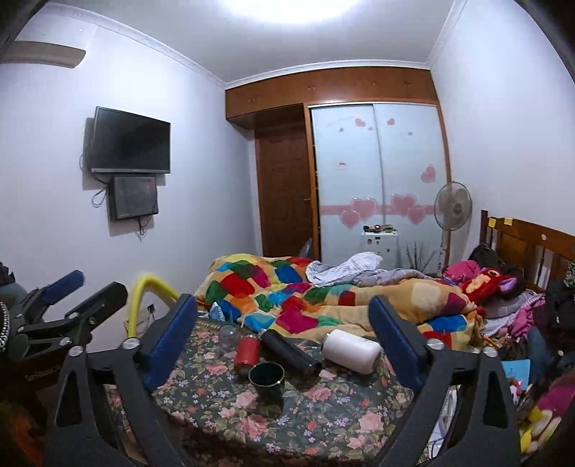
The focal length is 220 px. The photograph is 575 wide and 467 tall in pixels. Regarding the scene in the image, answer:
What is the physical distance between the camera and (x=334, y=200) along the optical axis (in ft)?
7.620

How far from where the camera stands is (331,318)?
85.6 cm

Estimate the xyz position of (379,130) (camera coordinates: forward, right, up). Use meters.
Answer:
(2.001, 1.051, 1.136)

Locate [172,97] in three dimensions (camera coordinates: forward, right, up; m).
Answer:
(1.572, -0.996, 1.285)

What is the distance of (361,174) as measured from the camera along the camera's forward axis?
2.167 m

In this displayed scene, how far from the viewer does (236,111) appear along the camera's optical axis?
2.426 m

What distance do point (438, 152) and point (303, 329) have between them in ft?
7.491

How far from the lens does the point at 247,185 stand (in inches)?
122.43

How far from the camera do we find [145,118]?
1.261 meters

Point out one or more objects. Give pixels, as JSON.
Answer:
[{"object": "headboard", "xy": [528, 237]}]

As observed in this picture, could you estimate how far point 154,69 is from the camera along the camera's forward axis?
1.268 metres

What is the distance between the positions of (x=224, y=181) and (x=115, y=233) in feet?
5.182

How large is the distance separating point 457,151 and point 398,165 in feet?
2.292

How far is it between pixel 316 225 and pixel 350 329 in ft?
5.571

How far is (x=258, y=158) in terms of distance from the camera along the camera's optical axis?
3133 mm

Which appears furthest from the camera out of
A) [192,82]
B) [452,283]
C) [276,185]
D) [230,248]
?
[276,185]

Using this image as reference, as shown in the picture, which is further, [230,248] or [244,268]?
[230,248]

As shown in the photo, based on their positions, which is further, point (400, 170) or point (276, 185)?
point (276, 185)
